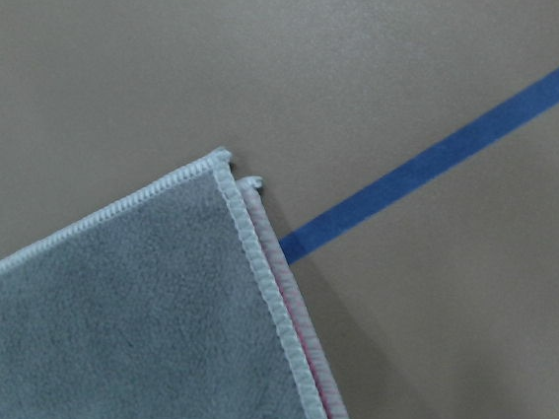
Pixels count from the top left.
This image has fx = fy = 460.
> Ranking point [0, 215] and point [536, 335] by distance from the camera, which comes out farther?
Point [0, 215].
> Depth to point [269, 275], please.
Approximately 7 inches.
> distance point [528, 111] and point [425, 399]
Approximately 4 inches.
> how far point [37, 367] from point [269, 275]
Approximately 4 inches.
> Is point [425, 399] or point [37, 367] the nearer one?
Point [425, 399].
